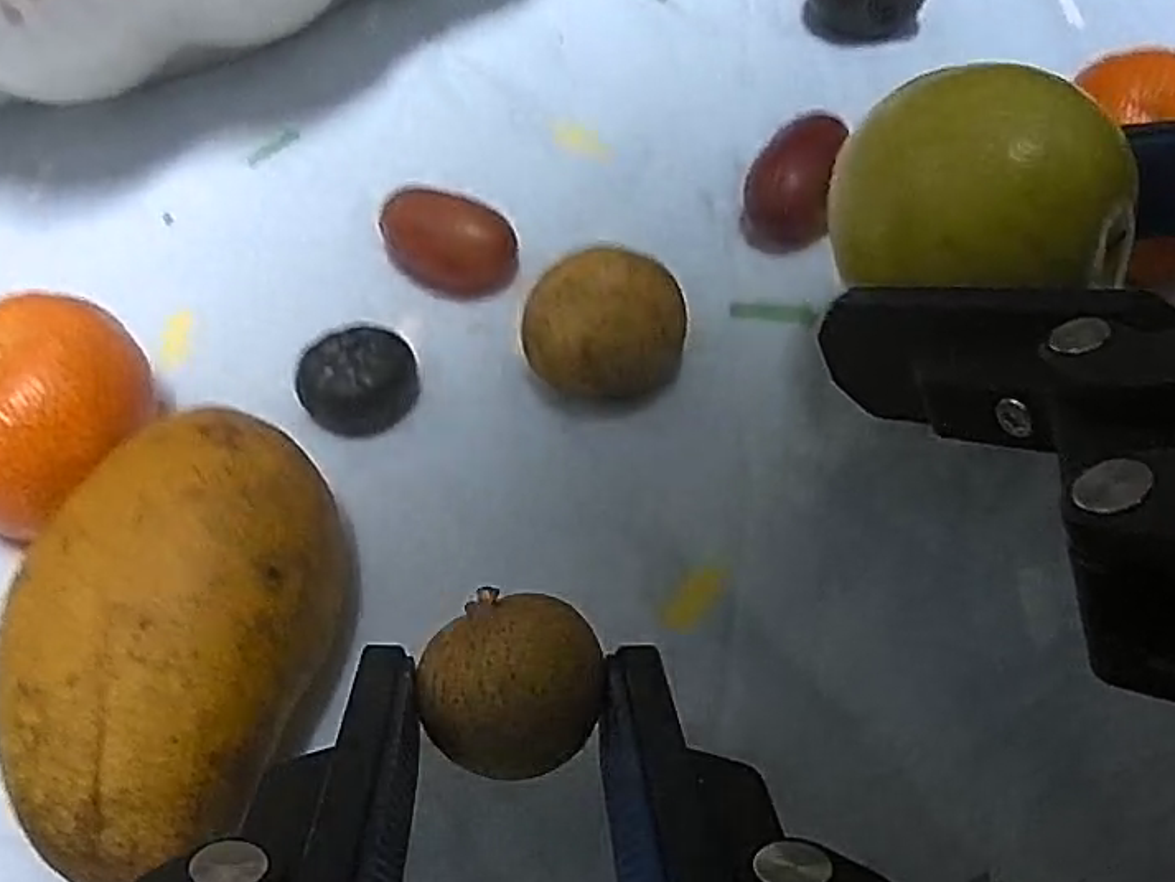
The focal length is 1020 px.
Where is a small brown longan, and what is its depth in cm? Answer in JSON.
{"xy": [508, 686], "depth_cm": 10.8}
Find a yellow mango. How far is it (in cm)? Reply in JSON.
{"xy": [167, 637], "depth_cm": 12.6}
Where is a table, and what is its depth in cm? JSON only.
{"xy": [149, 193], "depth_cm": 22.5}
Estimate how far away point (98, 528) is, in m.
0.133
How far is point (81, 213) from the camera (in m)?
0.225
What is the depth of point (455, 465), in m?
0.172
